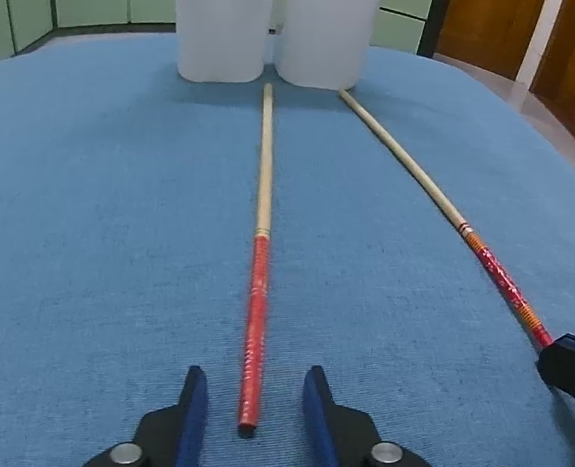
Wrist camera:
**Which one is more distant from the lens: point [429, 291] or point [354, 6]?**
Point [354, 6]

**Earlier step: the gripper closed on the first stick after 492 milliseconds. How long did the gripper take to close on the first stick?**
It took 492 milliseconds to close on the first stick.

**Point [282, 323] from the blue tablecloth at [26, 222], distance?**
12.4 cm

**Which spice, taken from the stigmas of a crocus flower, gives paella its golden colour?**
Saffron gives paella its golden colour.

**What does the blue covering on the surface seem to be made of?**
Woven fabric

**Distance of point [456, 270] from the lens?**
17.7 cm

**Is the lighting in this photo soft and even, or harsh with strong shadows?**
Soft and even

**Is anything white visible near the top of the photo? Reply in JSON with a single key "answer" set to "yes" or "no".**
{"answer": "yes"}

